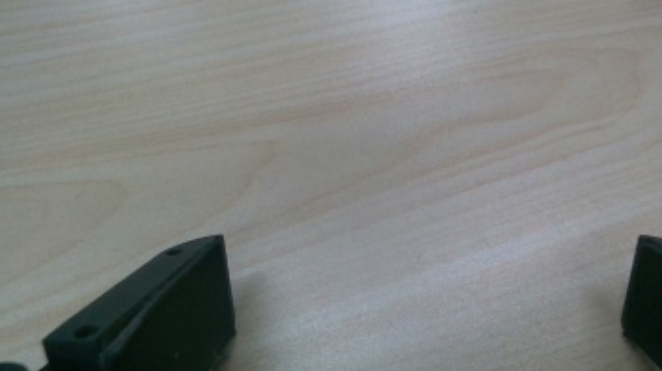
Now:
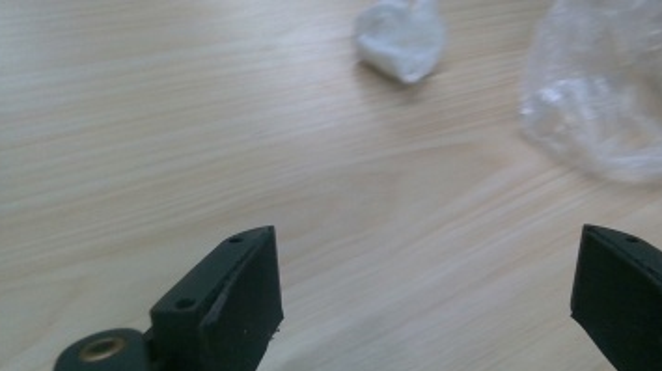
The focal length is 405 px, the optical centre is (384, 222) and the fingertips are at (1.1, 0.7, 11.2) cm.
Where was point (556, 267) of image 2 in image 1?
out of view
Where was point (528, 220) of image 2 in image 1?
out of view
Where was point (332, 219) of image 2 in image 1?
[562, 99]
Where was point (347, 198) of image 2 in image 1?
[578, 77]
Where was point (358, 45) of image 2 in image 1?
out of view
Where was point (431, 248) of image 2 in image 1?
out of view
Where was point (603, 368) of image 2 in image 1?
out of view
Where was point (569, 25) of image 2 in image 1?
out of view
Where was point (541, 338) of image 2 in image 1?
out of view
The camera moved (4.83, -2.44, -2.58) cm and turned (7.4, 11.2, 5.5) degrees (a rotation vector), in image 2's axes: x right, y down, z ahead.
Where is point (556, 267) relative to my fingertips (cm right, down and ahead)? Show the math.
Same point in image 1: out of view, so can't triangulate
Estimated depth ≈ 16.7 cm
Right of the camera = (x - centre x) × depth / focal length = (556 - 384) × 16.7 / 405 = 7.1 cm
Down from the camera = (y - centre y) × depth / focal length = (267 - 222) × 16.7 / 405 = 1.9 cm
From the fingertips = (right, down, depth) - fingertips = (7.1, 1.9, 16.7) - (1.1, 0.7, 11.2) = (6.0, 1.2, 5.5) cm
Would closing now pinch that exact spot? no
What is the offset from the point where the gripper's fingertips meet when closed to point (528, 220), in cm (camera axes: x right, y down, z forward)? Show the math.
Same point in image 1: out of view, so can't triangulate
Estimated depth ≈ 18.0 cm
Right of the camera = (x - centre x) × depth / focal length = (528 - 384) × 18.0 / 405 = 6.4 cm
Down from the camera = (y - centre y) × depth / focal length = (220 - 222) × 18.0 / 405 = -0.1 cm
From the fingertips = (right, down, depth) - fingertips = (6.4, -0.1, 18.0) - (1.1, 0.7, 11.2) = (5.3, -0.8, 6.8) cm
Would closing now pinch that exact spot? no
